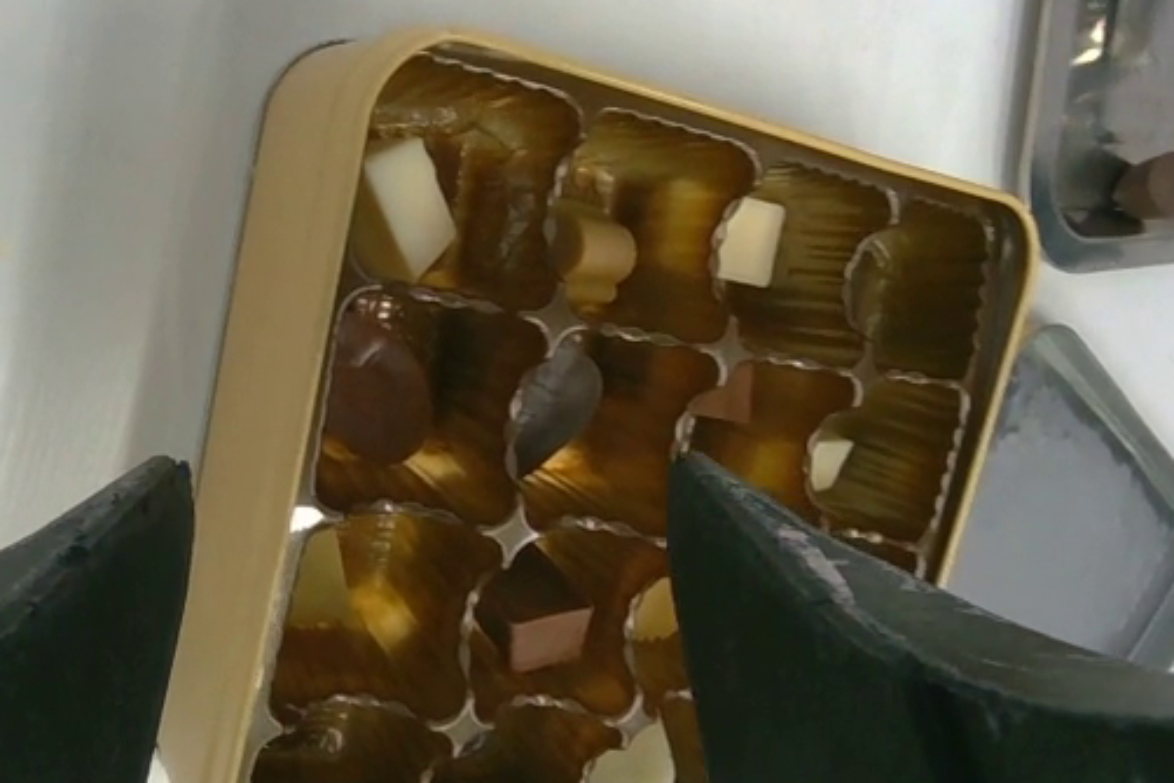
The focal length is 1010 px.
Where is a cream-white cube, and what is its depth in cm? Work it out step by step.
Location: (749, 234)
Opposite edges: (741, 281), (759, 199)
Apparent size = √((759 − 741)² + (281 − 199)²) = 84 px
True size ≈ 2.0 cm
Depth = focal length × true size / apparent size = 1010 × 2.0 / 84 = 24.0 cm
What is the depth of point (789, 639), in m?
0.10
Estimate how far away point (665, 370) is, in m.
0.22
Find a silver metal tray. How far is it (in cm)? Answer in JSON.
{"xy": [1163, 64], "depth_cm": 33.4}
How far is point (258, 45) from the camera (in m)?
0.21
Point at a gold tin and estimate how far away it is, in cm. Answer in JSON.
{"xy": [358, 730], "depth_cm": 21.4}
